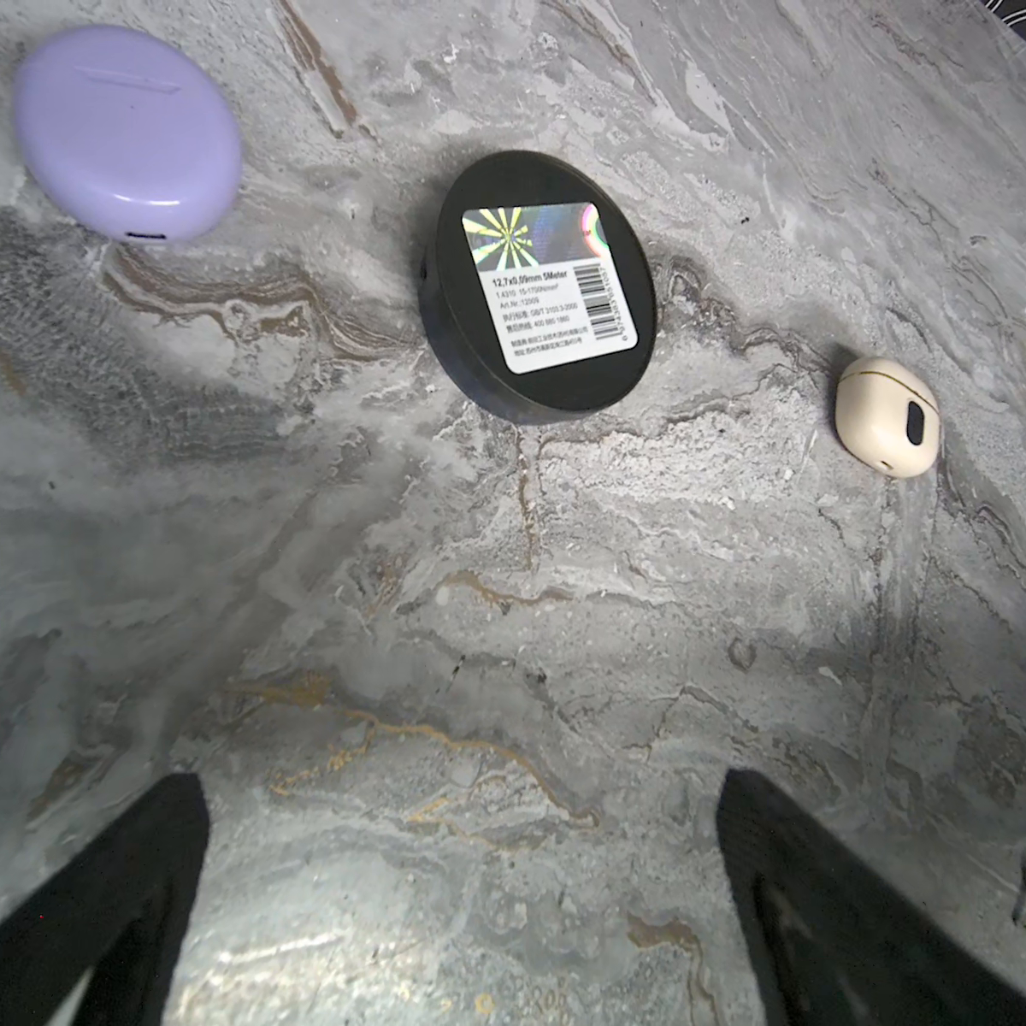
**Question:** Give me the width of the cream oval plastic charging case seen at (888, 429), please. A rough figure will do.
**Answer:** Best guess: 5 cm.

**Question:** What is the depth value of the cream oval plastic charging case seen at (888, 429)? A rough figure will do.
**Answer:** It's 25 cm away.

